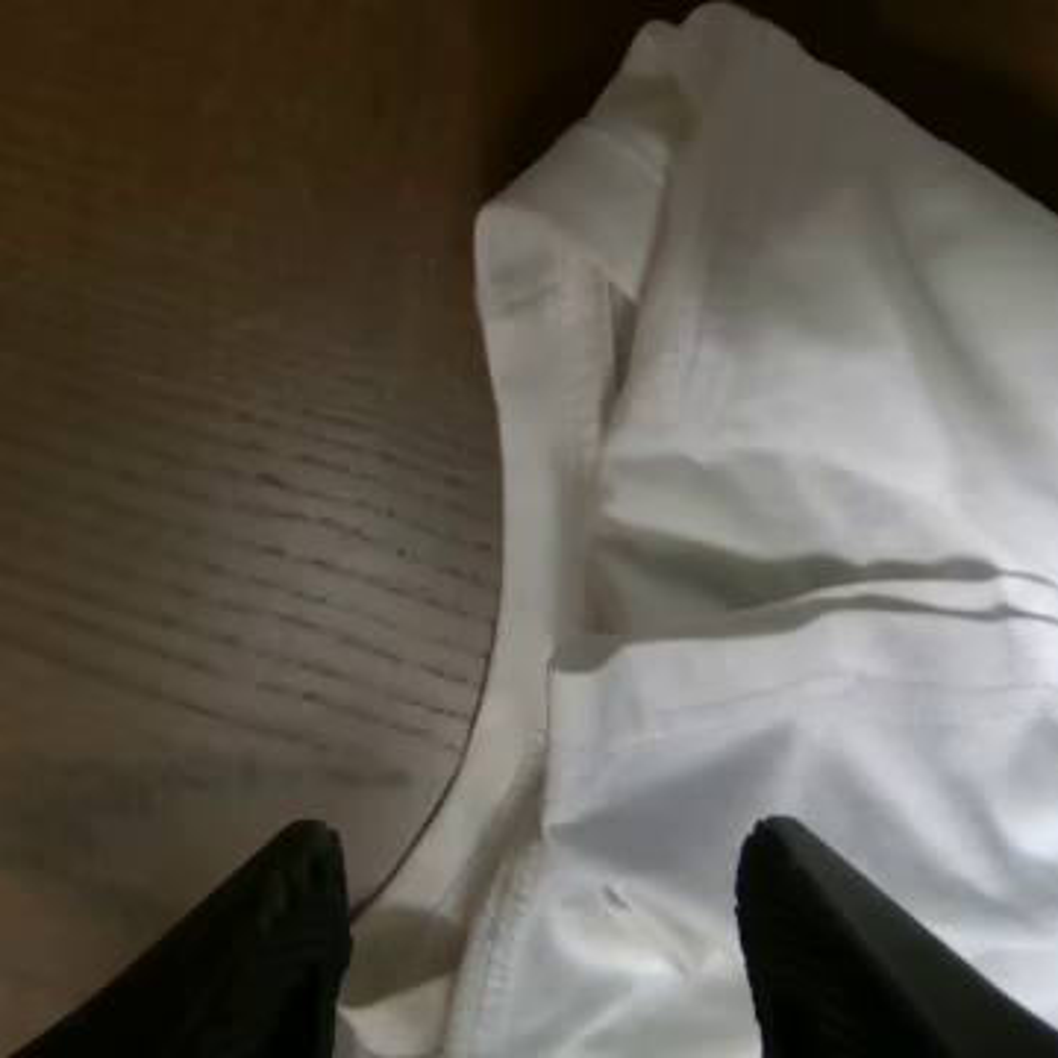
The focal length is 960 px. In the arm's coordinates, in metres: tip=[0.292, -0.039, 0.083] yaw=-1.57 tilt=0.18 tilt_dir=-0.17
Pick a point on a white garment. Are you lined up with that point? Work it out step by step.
White garment: at (991, 556)
Going straight down, the gripper lands at: (528, 569)
Error right in the image ≈ 0.084 m
Error up in the image ≈ 0.007 m
Image right, in the arm's axes = (cos(yaw), sin(yaw)) = (cos(-1.57), sin(-1.57)) = (0.001, -1.000)
Image up, in the arm's axes = (-sin(yaw), cos(yaw)) = (1.000, 0.001)
Move = error right * image right + error up * image up = 0.084 * (0.001, -1.000) + 0.007 * (1.000, 0.001) = (0.007, -0.084) m
Goal = tip + move = (0.292, -0.039) + (0.007, -0.084) = (0.299, -0.123) m
Length of the move = sqrt(0.007^2 + (-0.084)^2) = 0.084 m
Lined up (within 0.02 m)? 0.084 >= 0.02, so no
